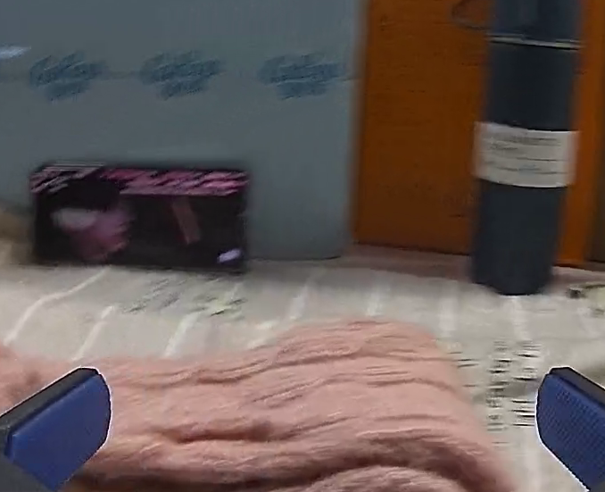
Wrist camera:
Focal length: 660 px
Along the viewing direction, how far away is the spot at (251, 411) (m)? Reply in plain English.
I'd say 0.194 m.

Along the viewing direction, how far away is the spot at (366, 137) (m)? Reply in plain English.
I'd say 0.523 m.

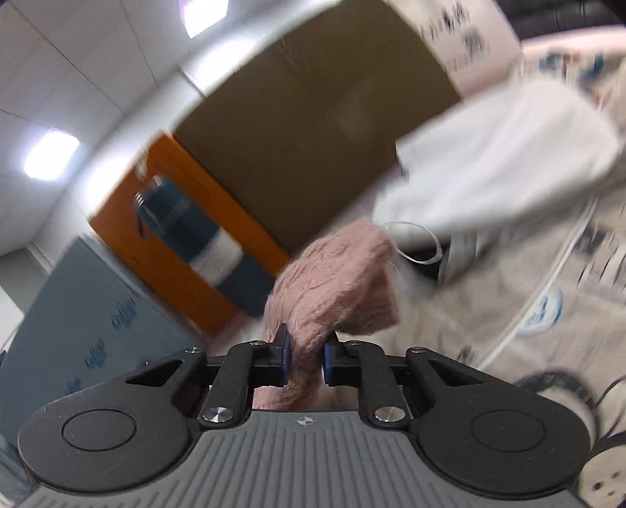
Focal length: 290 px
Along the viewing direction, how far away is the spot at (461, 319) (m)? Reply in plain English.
I'd say 0.162 m.

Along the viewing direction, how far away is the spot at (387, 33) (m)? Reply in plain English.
I'd say 0.338 m.

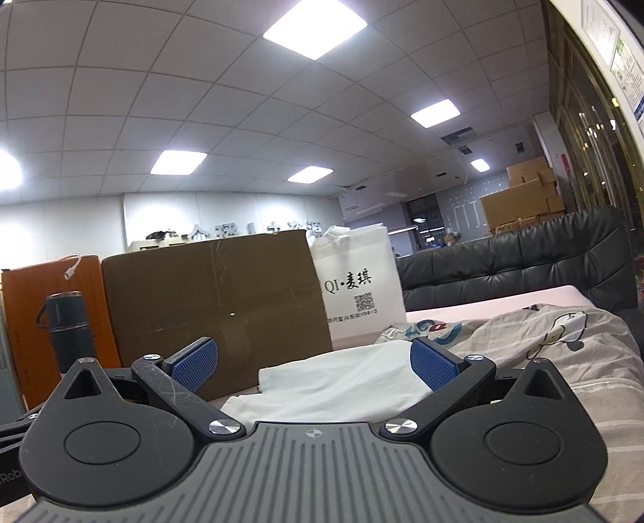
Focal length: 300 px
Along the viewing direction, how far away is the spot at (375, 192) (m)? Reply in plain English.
I'd say 5.677 m.

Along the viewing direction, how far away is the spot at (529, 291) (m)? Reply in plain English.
I'd say 1.179 m.

